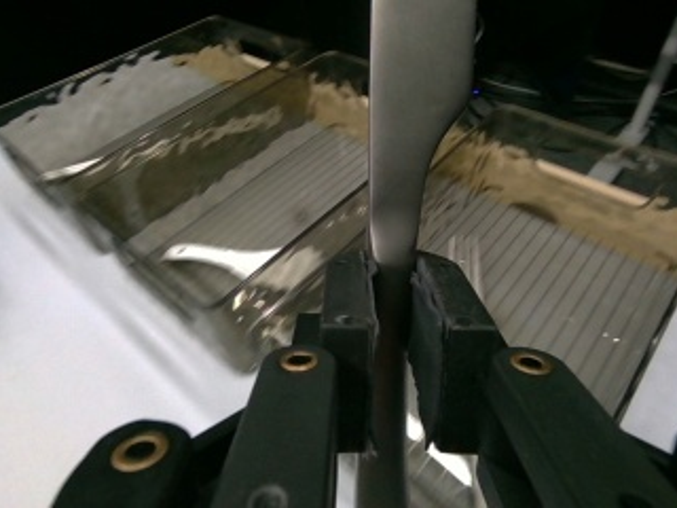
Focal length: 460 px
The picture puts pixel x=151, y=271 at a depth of 29.2cm.
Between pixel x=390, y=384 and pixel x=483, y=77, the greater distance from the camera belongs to pixel x=483, y=77.
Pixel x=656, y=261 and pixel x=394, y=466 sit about 31.3cm from each other.
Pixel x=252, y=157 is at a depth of 43.9cm.
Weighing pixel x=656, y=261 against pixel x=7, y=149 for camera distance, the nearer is pixel x=656, y=261.
